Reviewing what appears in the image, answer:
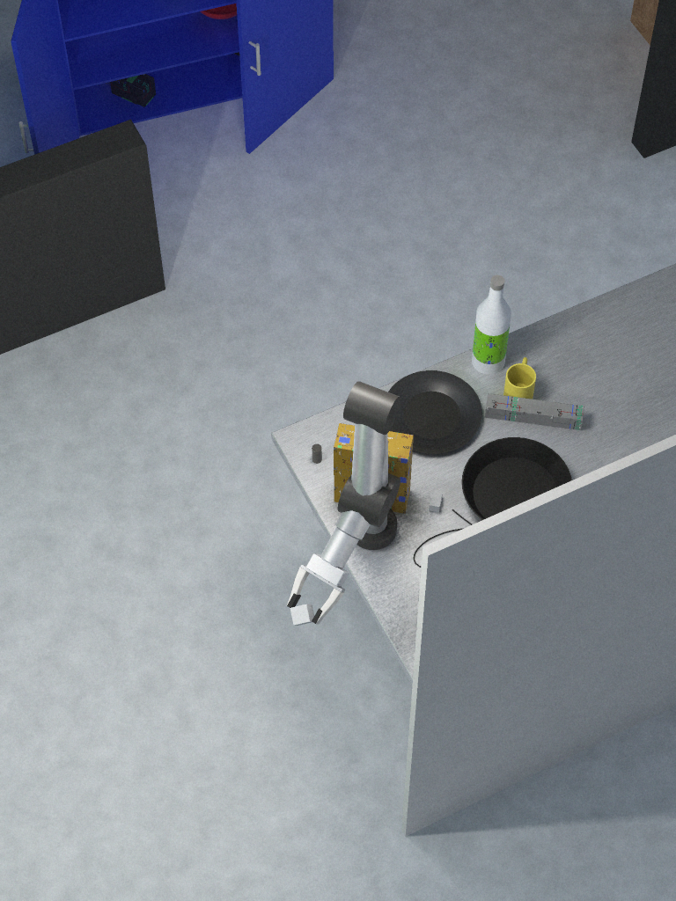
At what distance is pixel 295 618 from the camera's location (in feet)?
12.01

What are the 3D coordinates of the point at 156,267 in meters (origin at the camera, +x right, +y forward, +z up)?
(-0.514, 5.260, 0.519)

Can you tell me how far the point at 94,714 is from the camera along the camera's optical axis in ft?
15.29

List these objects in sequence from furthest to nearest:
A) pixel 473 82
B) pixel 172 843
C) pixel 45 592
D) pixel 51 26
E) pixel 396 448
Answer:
pixel 473 82
pixel 51 26
pixel 45 592
pixel 172 843
pixel 396 448

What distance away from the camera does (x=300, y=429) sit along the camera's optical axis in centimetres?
415.0

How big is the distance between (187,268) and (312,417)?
1375 millimetres

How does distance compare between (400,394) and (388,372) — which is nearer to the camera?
(400,394)

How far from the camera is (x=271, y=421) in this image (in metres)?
5.12

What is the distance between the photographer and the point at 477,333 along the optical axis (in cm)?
412.9

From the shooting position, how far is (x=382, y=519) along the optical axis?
365.2cm

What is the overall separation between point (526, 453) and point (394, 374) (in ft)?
3.81

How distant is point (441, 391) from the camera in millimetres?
4198

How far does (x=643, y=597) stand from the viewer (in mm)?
3968

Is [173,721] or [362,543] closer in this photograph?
[362,543]

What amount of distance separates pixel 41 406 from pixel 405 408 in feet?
4.53

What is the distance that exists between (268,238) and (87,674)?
1.48 meters

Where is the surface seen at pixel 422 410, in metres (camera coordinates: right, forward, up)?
(0.191, 4.172, 0.090)

